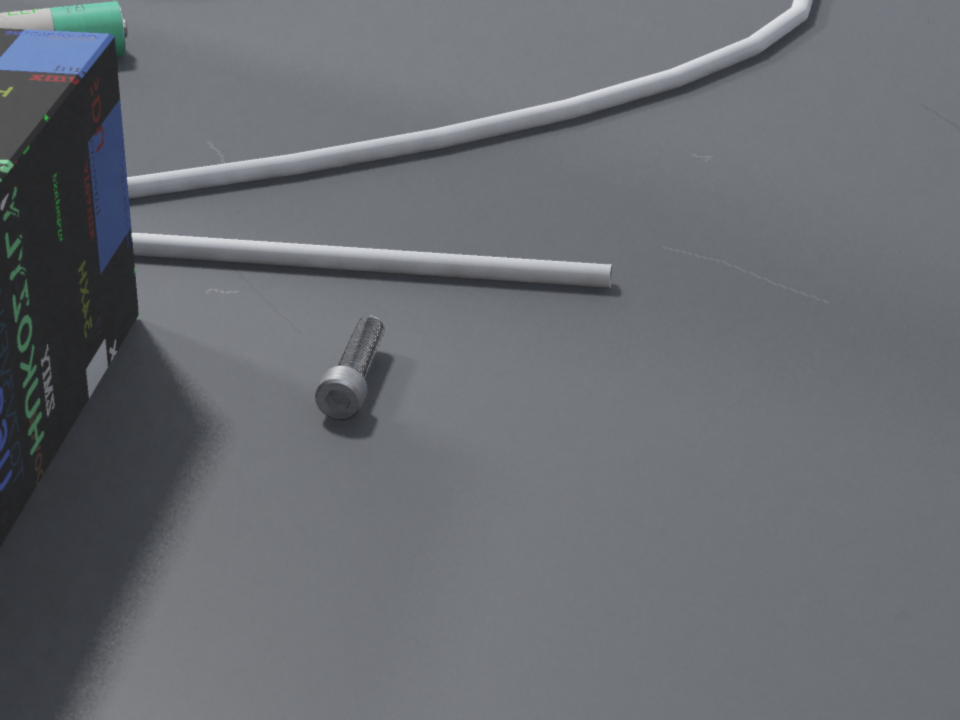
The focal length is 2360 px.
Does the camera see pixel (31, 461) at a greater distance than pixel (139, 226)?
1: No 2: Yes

1

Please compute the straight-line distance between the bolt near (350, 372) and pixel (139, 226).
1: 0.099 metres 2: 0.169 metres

1

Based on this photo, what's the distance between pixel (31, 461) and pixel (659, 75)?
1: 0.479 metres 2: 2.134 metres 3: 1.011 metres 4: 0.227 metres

4

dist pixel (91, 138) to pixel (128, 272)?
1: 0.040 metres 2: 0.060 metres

1

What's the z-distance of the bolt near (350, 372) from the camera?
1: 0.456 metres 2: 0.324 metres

1

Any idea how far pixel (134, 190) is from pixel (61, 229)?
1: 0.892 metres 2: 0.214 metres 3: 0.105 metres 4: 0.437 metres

3

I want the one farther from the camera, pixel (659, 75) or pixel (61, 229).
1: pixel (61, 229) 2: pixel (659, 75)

2

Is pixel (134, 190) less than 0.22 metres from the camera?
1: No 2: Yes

1

